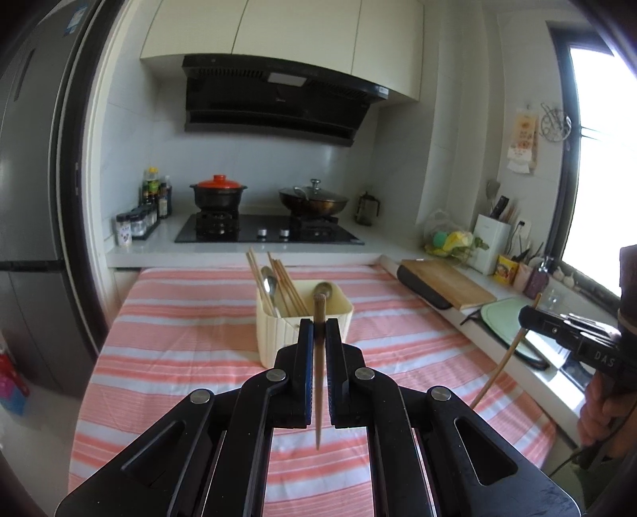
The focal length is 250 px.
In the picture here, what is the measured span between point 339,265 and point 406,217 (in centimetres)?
47.1

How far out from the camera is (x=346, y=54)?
0.747 meters

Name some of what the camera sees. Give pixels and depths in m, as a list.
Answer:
- utensil holder (270, 338): 0.386 m

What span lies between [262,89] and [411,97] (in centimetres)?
69.1

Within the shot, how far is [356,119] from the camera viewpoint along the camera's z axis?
1.090m

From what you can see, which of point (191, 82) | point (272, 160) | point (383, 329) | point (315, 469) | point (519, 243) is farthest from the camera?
point (272, 160)

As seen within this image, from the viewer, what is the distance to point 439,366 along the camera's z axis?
461mm

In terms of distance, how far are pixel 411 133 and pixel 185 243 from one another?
111.3cm

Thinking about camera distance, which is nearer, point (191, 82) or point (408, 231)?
point (191, 82)

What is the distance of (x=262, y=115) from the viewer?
98.8 cm

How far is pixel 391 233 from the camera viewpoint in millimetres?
1229

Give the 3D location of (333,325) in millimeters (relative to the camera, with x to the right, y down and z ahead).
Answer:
(8, 29, 114)

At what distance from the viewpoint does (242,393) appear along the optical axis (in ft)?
0.223

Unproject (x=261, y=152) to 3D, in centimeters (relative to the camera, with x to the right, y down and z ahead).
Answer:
(-28.5, -57.5, 117.0)

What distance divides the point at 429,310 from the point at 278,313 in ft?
1.566

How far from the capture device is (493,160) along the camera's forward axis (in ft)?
2.836

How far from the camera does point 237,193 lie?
93.6 centimetres

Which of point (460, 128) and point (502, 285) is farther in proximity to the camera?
point (460, 128)
